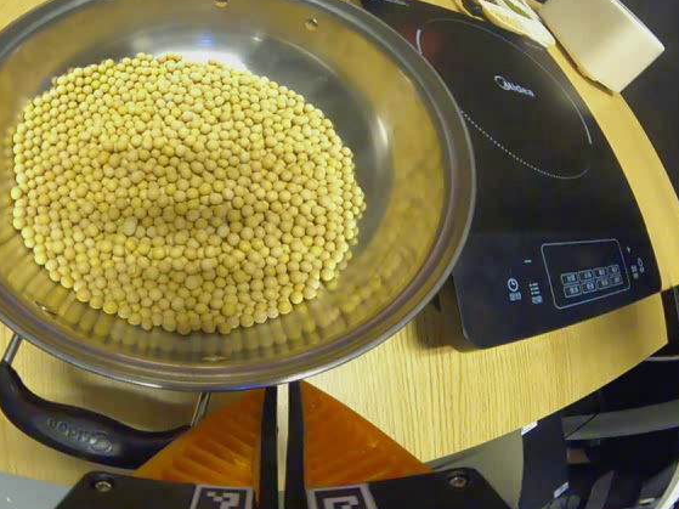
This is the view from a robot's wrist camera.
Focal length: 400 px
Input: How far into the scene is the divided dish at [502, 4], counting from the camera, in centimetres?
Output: 39.2
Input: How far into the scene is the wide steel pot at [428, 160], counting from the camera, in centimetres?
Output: 17.2
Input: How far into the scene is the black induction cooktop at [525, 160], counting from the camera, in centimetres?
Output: 21.3
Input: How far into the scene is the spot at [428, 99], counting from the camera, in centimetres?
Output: 17.4
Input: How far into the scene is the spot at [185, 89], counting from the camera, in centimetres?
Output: 17.6
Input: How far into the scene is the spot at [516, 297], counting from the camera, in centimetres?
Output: 17.5
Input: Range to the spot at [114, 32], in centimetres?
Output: 15.2
